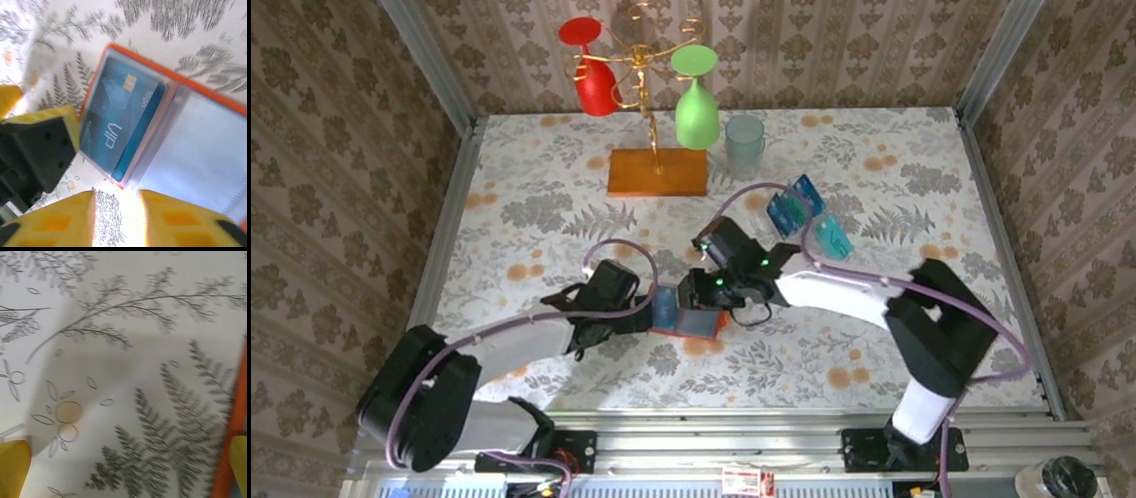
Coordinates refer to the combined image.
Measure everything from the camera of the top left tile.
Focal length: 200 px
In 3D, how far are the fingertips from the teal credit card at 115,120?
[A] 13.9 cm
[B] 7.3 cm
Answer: B
